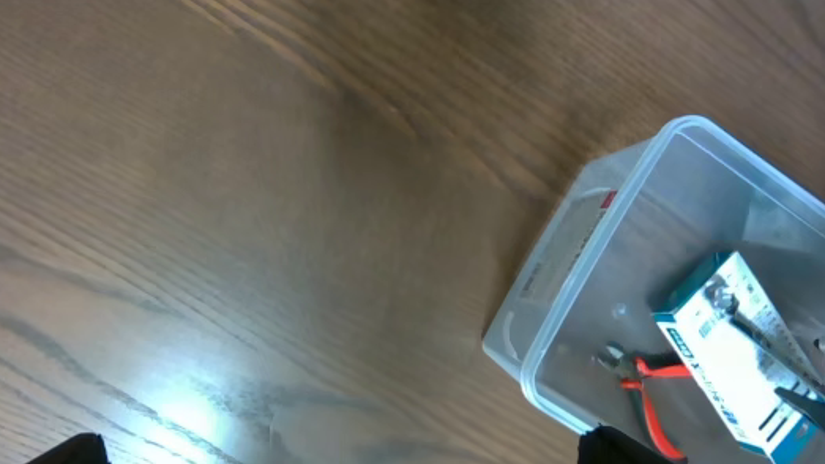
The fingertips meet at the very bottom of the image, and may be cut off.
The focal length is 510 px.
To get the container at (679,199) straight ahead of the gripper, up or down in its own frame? down
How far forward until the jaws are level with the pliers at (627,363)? 0.25 metres
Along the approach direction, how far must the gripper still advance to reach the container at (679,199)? 0.30 metres
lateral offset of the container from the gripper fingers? right: 0.24 metres
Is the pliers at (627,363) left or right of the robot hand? right
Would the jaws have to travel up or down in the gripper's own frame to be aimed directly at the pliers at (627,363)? down
